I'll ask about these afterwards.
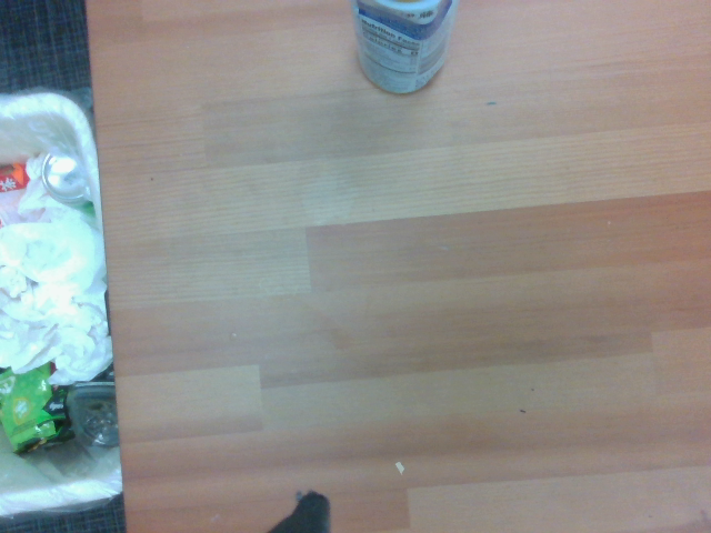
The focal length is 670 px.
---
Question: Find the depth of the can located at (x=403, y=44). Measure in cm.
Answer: 35.5

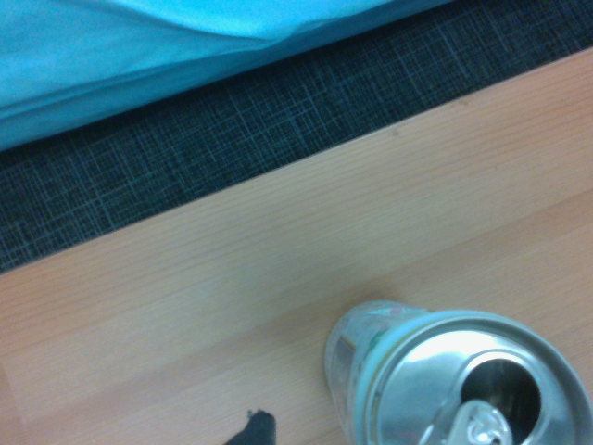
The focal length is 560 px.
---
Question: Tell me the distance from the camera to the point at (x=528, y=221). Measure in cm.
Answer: 26.0

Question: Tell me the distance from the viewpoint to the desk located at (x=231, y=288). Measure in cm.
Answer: 24.9

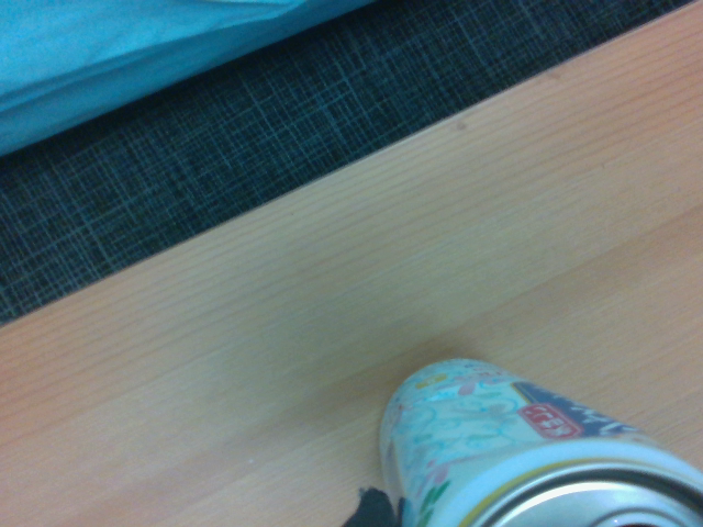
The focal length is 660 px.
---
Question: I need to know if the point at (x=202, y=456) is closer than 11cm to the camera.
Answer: no

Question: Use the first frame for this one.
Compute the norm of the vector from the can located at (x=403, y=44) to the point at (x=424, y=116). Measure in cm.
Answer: 8.8

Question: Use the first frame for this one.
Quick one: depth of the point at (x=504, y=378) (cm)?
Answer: 43.9

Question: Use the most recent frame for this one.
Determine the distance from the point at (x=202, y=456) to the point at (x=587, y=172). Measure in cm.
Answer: 15.0

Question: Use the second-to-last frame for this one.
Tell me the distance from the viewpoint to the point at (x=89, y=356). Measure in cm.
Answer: 24.5

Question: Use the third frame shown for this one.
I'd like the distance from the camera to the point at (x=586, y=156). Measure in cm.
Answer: 21.1

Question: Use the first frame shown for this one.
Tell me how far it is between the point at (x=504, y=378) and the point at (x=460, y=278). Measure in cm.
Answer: 7.1

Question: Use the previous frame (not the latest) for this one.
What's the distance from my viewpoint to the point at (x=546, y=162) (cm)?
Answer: 26.0

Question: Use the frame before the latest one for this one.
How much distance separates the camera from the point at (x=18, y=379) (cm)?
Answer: 24.3

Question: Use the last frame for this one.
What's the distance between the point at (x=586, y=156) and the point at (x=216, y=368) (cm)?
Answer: 13.3

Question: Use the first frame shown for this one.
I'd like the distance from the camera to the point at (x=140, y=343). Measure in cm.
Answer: 44.3

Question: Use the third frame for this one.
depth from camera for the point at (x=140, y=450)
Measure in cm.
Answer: 20.6

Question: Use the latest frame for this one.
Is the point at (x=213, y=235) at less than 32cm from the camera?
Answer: yes

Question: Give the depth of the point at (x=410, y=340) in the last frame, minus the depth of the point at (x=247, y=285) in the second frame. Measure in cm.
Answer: -4.0

